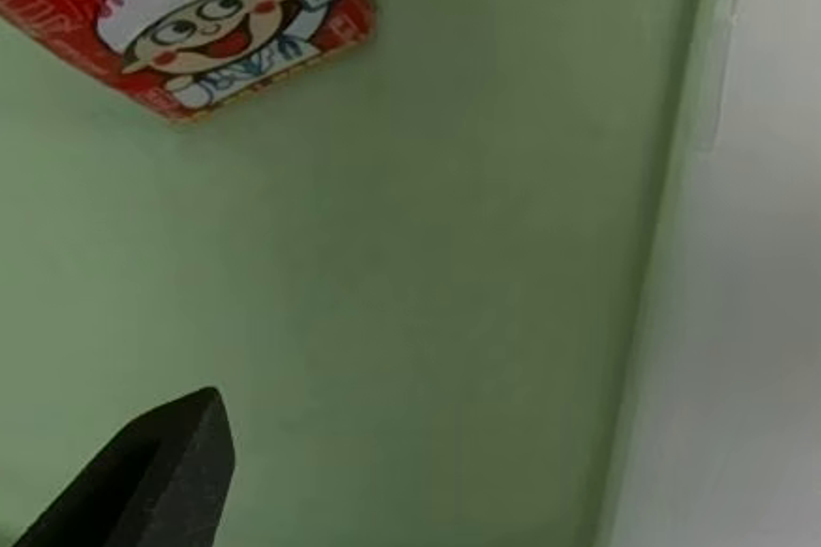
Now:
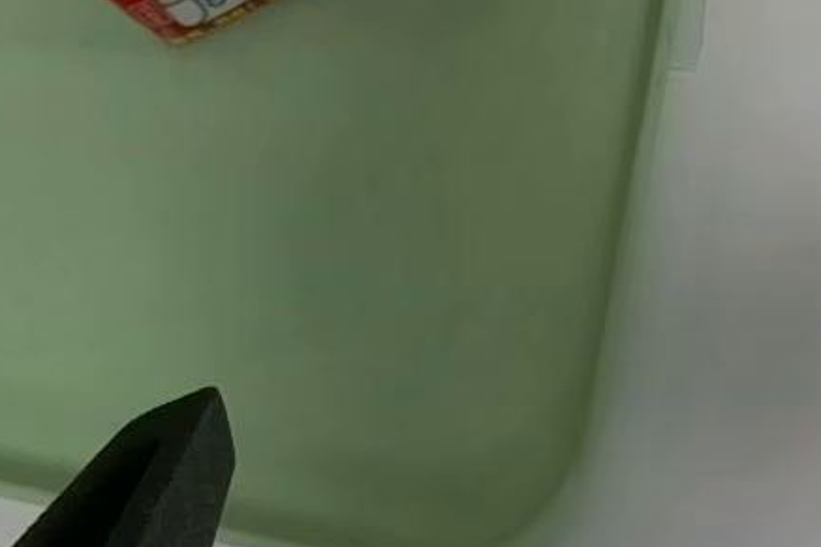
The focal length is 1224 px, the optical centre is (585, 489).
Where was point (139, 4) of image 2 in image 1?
[146, 92]
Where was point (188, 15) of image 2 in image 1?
[194, 99]
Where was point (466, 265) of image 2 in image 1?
[478, 351]
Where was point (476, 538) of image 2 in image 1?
out of view
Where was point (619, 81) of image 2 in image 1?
[633, 166]
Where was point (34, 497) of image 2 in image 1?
out of view
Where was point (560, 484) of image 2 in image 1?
out of view
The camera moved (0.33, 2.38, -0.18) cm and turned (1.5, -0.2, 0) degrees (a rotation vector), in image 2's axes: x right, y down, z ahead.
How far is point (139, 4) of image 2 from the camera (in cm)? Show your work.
In image 1: (146, 92)
Lens distortion: small
Corrected for the turn = (146, 92) rotated by (-1.5, 0.2, 0) degrees = (154, 128)
Disparity in y = 128 - 4 = 124 px
Pixels from centre = 128 - 489 = -361 px
Depth = (focal length · move down - pixels from centre · move ahead) / disparity = (1224 · 2.38 - (-361) · (-0.18)) / 124 = (2913.12 - 64.98) / 124 = 2848.14 / 124 = 23.0 cm
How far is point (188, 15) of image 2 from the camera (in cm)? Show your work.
In image 1: (194, 99)
Lens distortion: small
Corrected for the turn = (194, 99) rotated by (-1.5, 0.2, 0) degrees = (202, 134)
Disparity in y = 134 - 15 = 119 px
Pixels from centre = 134 - 489 = -355 px
Depth = (focal length · move down - pixels from centre · move ahead) / disparity = (1224 · 2.38 - (-355) · (-0.18)) / 119 = (2913.12 - 63.9) / 119 = 2849.22 / 119 = 23.9 cm
